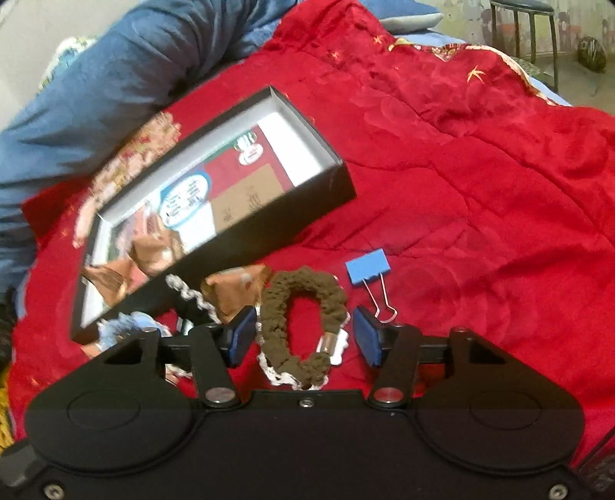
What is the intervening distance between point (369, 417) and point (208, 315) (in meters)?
0.154

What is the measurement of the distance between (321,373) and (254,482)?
0.330ft

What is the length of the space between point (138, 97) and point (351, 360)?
679 millimetres

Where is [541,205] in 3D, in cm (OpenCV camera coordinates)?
(16.1, -2.5, 14.6)

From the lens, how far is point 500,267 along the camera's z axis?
140 millimetres

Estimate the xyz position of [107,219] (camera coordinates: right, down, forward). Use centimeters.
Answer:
(-30.0, -3.6, 35.7)

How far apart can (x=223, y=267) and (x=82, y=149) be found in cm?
58.9

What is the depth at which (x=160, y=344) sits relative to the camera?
8.0 cm

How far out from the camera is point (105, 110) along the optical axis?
469 millimetres

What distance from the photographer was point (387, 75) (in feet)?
0.937

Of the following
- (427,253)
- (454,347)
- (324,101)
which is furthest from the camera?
(324,101)

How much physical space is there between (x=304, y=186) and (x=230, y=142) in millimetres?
197

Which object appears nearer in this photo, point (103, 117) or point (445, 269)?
point (445, 269)

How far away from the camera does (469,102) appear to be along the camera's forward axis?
0.725ft

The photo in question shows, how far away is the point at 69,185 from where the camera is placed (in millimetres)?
514

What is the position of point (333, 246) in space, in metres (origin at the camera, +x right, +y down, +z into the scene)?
(0.020, 0.003, 0.205)

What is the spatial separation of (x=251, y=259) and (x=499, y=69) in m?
0.319

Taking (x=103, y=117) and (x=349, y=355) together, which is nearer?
(x=349, y=355)

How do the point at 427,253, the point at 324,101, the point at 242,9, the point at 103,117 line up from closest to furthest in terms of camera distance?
1. the point at 427,253
2. the point at 324,101
3. the point at 103,117
4. the point at 242,9

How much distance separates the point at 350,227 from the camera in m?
0.205

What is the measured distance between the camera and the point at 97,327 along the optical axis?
213 millimetres

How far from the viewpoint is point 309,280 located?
6.45 inches
